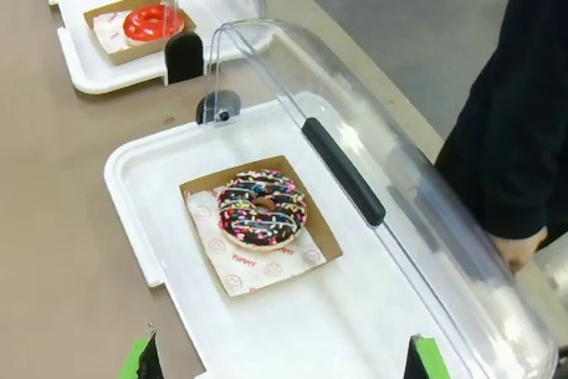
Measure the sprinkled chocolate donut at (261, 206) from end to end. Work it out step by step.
Physical size ~ 9.1 cm
Endpoints: (218, 212), (305, 207)
Apparent size = sqrt((305 - 218)**2 + (212 - 207)**2) = 87 px
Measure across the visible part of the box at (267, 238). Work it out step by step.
Physical size ~ 13.7 cm
Endpoints: (238, 166), (284, 279)
Apparent size = sqrt((284 - 238)**2 + (279 - 166)**2) = 122 px
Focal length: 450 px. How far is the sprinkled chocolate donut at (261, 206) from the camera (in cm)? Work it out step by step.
Distance = focal length * physical size / apparent size = 450 * 9.1 / 87 = 47.1 cm
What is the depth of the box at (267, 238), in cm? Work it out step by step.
Distance = focal length * physical size / apparent size = 450 * 13.7 / 122 = 50.5 cm
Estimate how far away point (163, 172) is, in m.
0.51
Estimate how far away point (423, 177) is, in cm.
33.4
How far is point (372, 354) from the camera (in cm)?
43.5
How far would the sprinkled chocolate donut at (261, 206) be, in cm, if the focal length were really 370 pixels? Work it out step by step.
Distance = focal length * physical size / apparent size = 370 * 9.1 / 87 = 38.7 cm
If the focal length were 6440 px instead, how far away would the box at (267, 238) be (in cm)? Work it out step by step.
Distance = focal length * physical size / apparent size = 6440 * 13.7 / 122 = 723.2 cm
